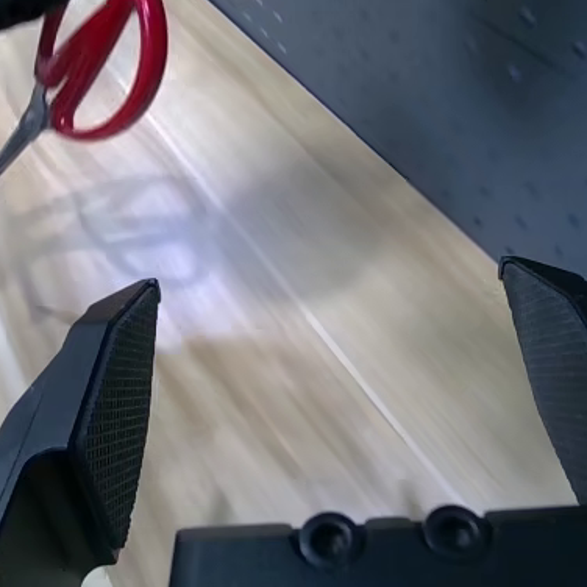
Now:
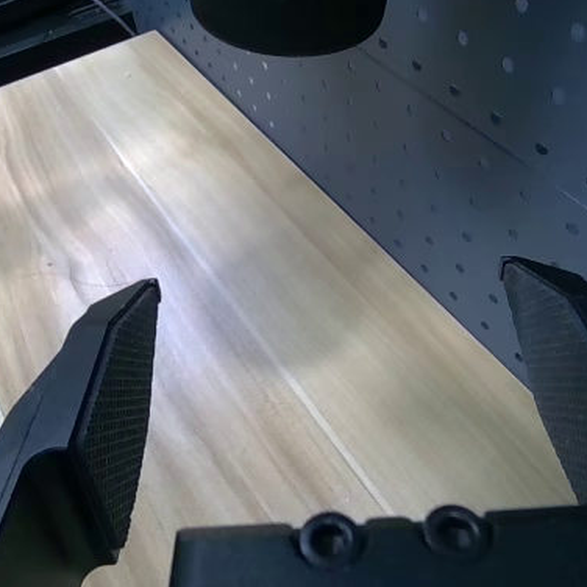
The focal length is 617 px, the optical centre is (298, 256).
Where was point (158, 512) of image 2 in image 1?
[174, 448]
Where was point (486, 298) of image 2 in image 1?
[513, 222]
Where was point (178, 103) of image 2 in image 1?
[183, 30]
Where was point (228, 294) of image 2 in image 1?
[241, 226]
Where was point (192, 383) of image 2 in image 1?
[206, 318]
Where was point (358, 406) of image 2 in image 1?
[378, 339]
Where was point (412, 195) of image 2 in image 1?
[434, 115]
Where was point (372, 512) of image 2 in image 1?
[393, 446]
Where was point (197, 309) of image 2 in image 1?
[208, 243]
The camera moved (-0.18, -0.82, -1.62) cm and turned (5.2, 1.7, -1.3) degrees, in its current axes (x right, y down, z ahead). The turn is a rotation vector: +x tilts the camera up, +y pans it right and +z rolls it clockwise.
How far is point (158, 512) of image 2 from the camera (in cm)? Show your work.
In image 1: (174, 448)
Lens distortion: small
Corrected for the turn = (174, 448) rotated by (-5.2, -1.7, 1.3) degrees = (145, 510)
Disparity in x = 145 - 158 = -13 px
Pixels from centre = 145 - 298 = -153 px
Depth = (focal length * move right - pixels from centre * move ahead) / disparity = (617 * (-0.18) - (-153) * (-1.62)) / (-13) = (-111.06 - 247.86) / (-13) = -358.92 / (-13) = 27.6 cm
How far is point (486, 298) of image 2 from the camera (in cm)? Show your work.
In image 1: (513, 222)
Lens distortion: small
Corrected for the turn = (513, 222) rotated by (-5.2, -1.7, 1.3) degrees = (493, 283)
Disparity in y = 283 - 298 = -15 px
Pixels from centre = 283 - 256 = 27 px
Depth = (focal length * move down - pixels from centre * move ahead) / disparity = (617 * (-0.82) - 27 * (-1.62)) / (-15) = (-505.94 - (-43.74)) / (-15) = -462.2 / (-15) = 30.8 cm
